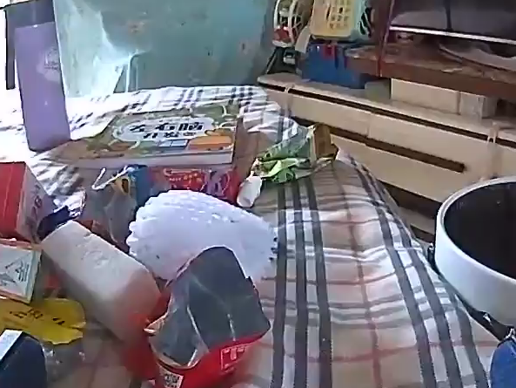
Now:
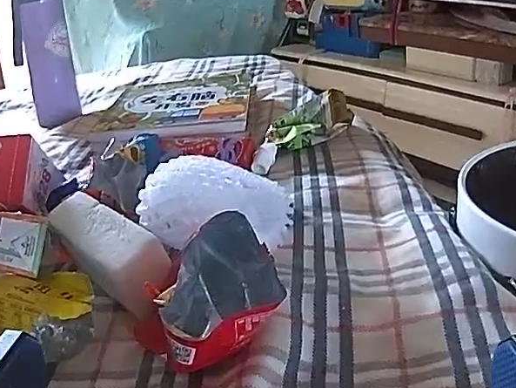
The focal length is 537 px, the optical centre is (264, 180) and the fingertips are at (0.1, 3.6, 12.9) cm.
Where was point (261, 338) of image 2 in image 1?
[245, 367]
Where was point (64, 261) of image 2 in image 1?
[55, 287]
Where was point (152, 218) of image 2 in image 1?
[142, 249]
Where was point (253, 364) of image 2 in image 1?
out of view
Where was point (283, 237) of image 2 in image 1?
[266, 270]
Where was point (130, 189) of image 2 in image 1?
[121, 220]
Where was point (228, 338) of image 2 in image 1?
[214, 367]
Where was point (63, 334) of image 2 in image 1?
[54, 357]
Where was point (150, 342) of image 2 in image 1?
[139, 368]
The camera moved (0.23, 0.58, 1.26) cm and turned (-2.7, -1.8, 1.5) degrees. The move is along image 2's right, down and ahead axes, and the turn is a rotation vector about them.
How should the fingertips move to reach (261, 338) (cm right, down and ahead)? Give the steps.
Same point in image 1: (245, 367)
Lens distortion: small
Without the rotation = (245, 367) rotated by (2.7, 1.8, -1.5) degrees = (267, 339)
Disparity in x = 267 - 261 = 6 px, too small to triangulate
Depth by eye ≈ 24.7 cm
Right of the camera ≈ -0.1 cm
Down from the camera ≈ 7.5 cm
From the fingertips = (right, down, depth) - fingertips = (-0.1, 7.5, 24.7) - (0.1, 3.6, 12.9) = (-0.2, 3.9, 11.8) cm
Is that point where the fingertips would close? no
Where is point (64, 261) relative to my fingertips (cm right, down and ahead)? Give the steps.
Same point in image 1: (55, 287)
Lens distortion: too large to triangulate
Depth by eye ≈ 27.6 cm
Right of the camera ≈ -10.9 cm
Down from the camera ≈ 4.4 cm
From the fingertips = (right, down, depth) - fingertips = (-10.9, 4.4, 27.6) - (0.1, 3.6, 12.9) = (-11.0, 0.8, 14.7) cm
Is that point where the fingertips would close? no
